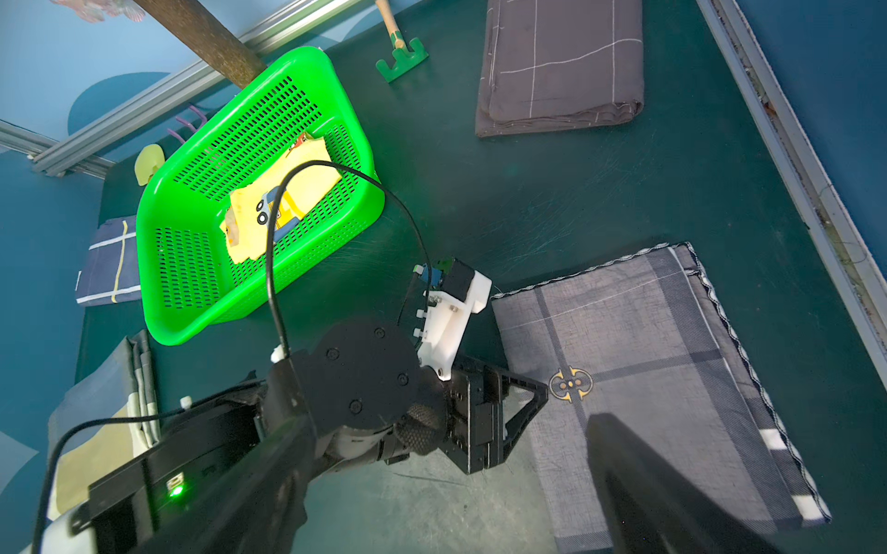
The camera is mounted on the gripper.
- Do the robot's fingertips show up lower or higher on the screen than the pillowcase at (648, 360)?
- In the shot, the robot's fingertips appear lower than the pillowcase at (648, 360).
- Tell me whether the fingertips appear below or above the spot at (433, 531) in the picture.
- In the picture, the fingertips are above the spot at (433, 531).
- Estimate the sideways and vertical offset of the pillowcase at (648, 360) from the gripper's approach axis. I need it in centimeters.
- Move the gripper 19.7 centimeters to the right and 12.0 centimeters down.
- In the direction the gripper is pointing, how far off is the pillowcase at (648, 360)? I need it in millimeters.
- About 169 millimeters, forward only.
